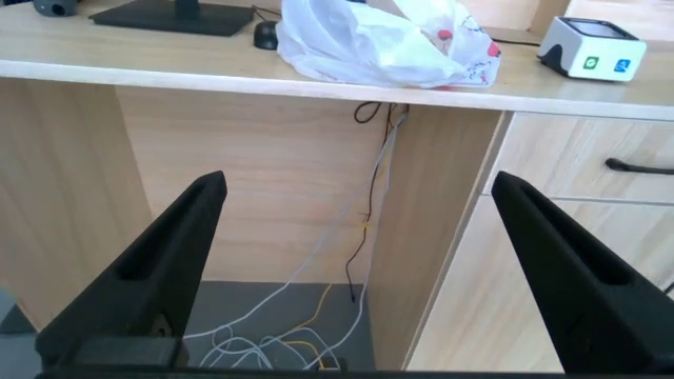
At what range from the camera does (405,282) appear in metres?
0.822

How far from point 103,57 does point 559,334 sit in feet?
1.670

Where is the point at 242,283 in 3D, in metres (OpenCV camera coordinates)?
(-0.350, 0.318, 1.277)

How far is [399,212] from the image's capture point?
35.19 inches

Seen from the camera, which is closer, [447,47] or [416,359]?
[447,47]

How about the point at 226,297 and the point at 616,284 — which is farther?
the point at 226,297

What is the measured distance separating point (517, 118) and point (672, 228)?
397 mm

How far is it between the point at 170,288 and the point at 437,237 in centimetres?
60.8

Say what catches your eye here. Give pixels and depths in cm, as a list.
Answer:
- bag [369, 43]: 30.6 cm

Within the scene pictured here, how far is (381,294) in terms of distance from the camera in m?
1.057

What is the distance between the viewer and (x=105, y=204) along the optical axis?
863mm

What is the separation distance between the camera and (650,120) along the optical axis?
445mm

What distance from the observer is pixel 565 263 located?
9.1cm

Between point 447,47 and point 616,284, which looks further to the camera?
point 447,47

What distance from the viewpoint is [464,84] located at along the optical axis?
406 mm

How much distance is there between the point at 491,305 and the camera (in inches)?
26.22

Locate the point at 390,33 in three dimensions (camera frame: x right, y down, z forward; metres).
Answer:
(0.047, -0.146, 0.299)

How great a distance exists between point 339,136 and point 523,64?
50.6 cm
